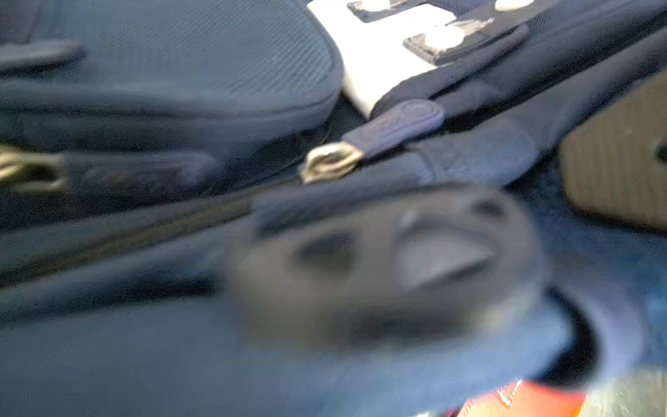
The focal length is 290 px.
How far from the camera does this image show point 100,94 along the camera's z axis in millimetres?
71

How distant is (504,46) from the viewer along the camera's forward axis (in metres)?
0.085

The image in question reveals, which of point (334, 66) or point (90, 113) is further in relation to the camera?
point (334, 66)

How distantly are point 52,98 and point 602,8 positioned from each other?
142mm

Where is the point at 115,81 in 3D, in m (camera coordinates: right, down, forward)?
(-0.056, -0.031, 0.082)

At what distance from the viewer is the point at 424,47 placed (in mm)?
94

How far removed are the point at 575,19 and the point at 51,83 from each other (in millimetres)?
136

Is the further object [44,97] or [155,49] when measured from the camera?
[155,49]

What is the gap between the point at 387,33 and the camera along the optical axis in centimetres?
10.6

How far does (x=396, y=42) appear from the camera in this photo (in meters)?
0.100

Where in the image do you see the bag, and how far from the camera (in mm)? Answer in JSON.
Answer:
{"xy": [172, 32], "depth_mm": 99}

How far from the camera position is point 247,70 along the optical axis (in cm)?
8.9

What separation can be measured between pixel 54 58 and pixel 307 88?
6.5 centimetres

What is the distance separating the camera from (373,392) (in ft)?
0.164

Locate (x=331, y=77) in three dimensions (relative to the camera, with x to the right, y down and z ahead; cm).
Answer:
(0.0, -3.8, 9.2)

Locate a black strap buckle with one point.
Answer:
(394, 264)

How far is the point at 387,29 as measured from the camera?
107 millimetres

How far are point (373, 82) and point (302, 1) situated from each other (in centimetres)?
5.7

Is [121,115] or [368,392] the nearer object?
[368,392]
